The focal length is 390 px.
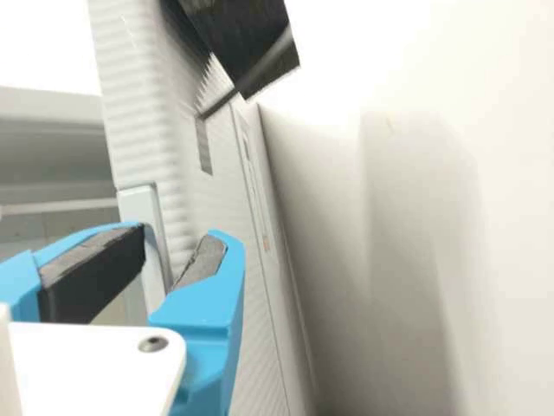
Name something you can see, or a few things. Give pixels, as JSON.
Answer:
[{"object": "latch plate", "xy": [138, 204]}]

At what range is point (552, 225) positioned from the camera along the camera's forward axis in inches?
11.16
